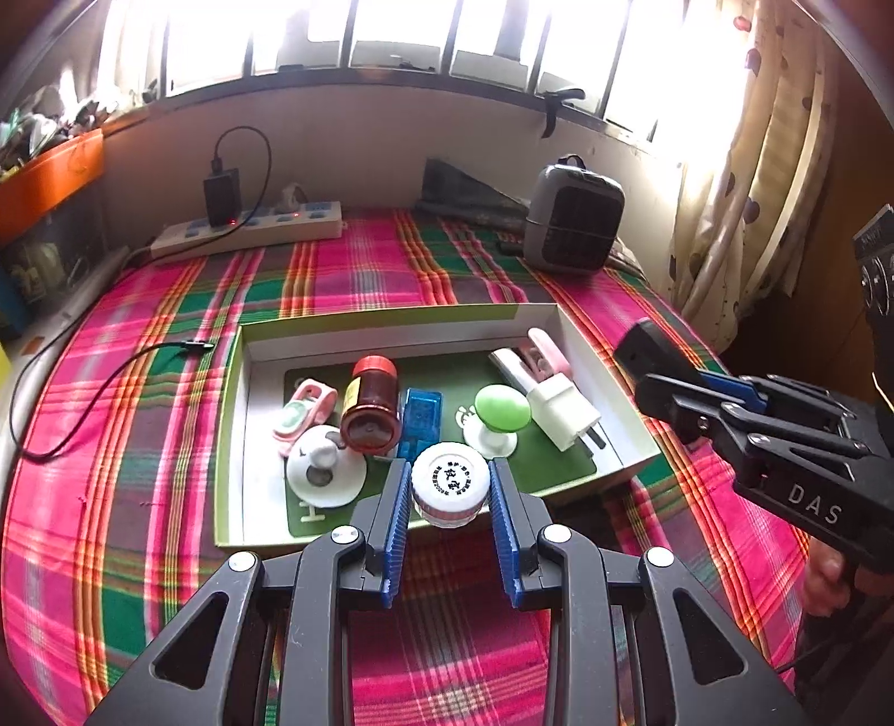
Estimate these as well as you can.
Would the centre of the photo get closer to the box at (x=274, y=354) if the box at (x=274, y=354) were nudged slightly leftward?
No.
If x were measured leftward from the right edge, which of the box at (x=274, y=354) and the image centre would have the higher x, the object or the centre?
The object.
